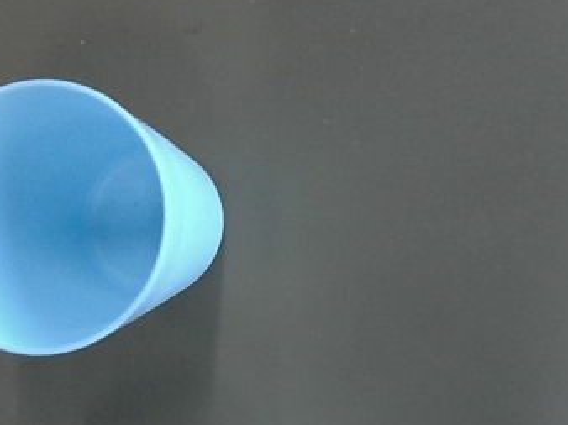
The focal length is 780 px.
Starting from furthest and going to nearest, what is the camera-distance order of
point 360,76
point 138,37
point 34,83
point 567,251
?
point 138,37 → point 360,76 → point 567,251 → point 34,83

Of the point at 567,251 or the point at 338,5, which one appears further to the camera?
the point at 338,5

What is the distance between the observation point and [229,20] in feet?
1.00

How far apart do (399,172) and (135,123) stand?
0.11 metres

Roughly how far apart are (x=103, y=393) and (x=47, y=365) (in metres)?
0.03

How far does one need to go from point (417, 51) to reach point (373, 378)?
0.12m

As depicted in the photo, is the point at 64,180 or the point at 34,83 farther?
the point at 64,180

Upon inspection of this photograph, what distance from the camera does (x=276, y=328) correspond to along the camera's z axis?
29.5 centimetres

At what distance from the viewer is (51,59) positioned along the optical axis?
1.055 ft

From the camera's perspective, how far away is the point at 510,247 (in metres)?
0.28

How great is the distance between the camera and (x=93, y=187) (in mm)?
311

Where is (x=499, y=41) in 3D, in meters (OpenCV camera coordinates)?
(0.080, -0.064, 0.281)

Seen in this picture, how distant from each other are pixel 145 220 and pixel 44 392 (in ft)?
0.25

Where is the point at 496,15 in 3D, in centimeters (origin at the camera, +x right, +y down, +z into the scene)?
(7.9, -7.4, 28.2)

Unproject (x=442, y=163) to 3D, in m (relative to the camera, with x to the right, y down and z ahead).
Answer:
(0.059, -0.018, 0.284)

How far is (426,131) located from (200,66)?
0.09m

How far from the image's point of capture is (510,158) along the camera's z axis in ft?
0.91

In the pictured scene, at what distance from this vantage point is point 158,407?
11.97 inches

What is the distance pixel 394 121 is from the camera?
0.29 metres

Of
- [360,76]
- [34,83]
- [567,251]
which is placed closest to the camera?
[34,83]

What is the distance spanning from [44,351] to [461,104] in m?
0.16

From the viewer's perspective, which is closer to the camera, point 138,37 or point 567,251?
point 567,251

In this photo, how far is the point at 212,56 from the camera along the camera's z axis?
306 mm
